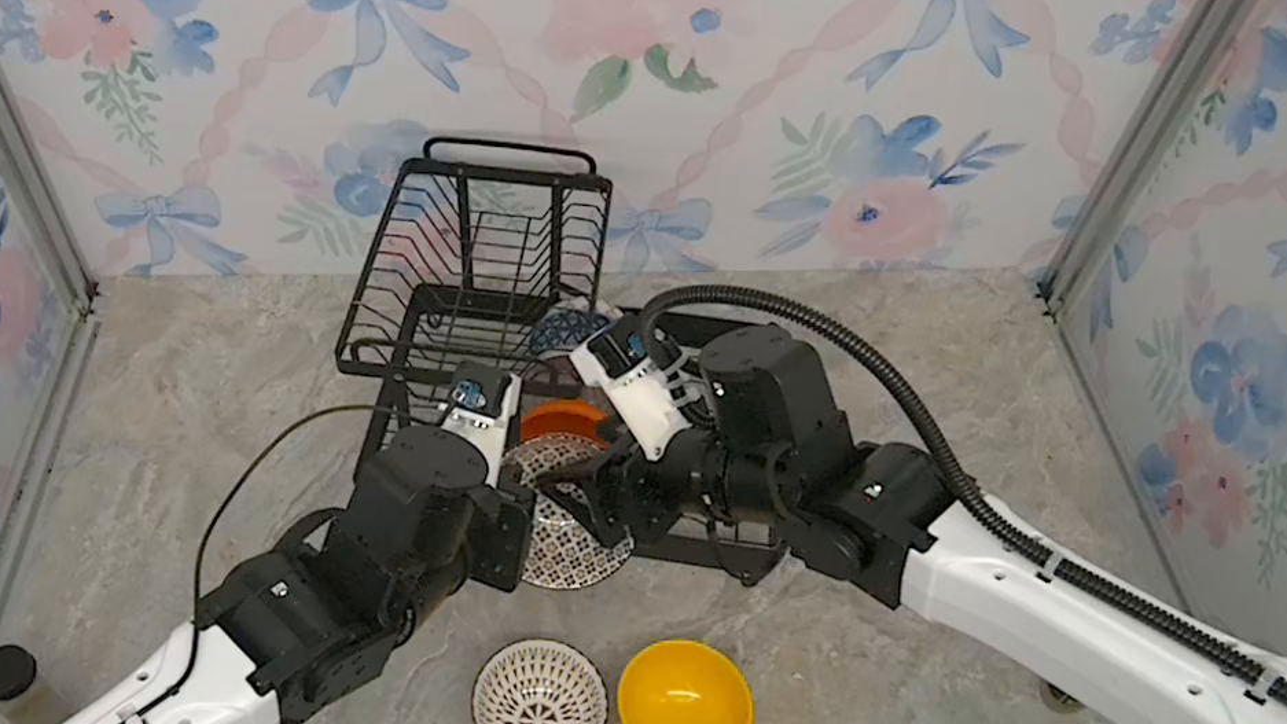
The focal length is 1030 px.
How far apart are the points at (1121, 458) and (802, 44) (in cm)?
58.1
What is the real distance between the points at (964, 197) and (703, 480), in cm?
71.0
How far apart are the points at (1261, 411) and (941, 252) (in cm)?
38.9
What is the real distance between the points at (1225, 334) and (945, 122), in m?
0.343
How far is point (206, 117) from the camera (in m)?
1.086
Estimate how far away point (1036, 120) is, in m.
1.099
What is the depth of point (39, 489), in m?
1.072
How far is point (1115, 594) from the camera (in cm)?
49.7
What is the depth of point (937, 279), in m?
1.249
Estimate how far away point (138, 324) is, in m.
1.196
